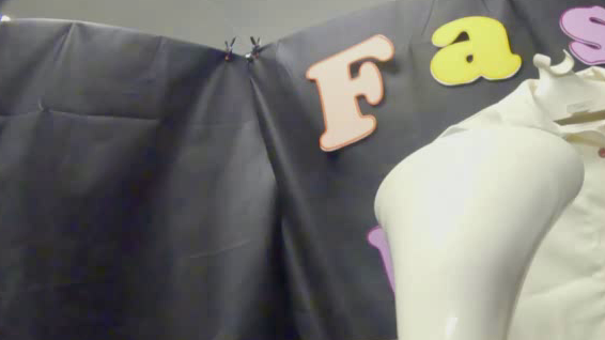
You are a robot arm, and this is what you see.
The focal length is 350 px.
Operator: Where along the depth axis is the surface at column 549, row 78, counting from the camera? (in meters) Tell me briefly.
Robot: 0.400 m, roughly.
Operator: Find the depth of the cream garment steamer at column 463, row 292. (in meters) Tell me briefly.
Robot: Roughly 0.090 m from the viewpoint.
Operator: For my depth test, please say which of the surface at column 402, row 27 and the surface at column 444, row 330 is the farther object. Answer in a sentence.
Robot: The surface at column 402, row 27 is the more distant one.
